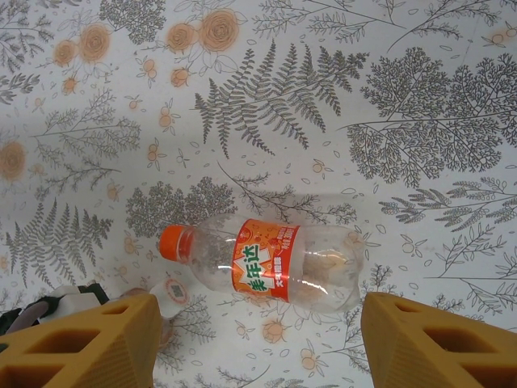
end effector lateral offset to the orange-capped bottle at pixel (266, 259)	right 0.2 inches
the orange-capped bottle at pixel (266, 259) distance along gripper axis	4.2 inches
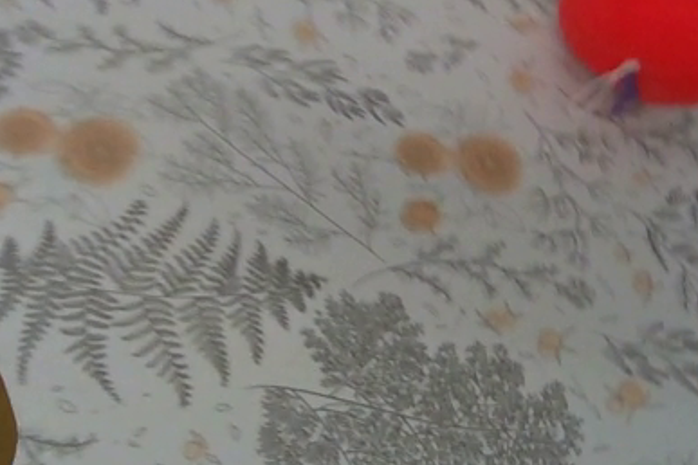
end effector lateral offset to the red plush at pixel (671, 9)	right 6.6 inches
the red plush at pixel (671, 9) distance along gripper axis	12.0 inches
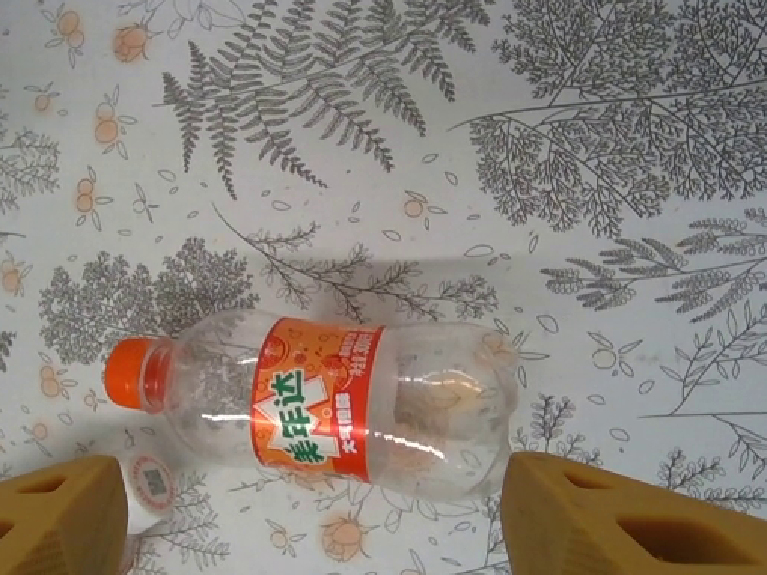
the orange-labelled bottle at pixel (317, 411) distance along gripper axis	3.5 inches
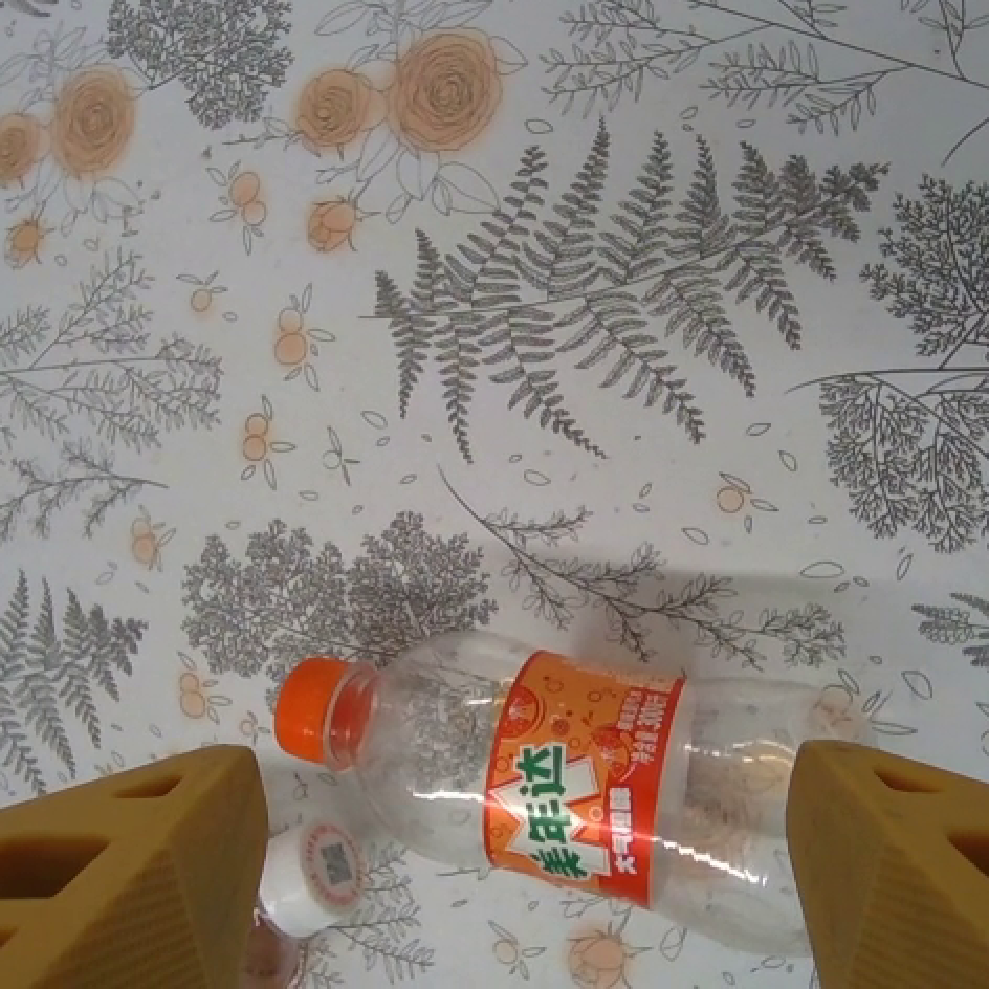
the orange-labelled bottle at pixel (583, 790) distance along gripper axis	2.8 inches
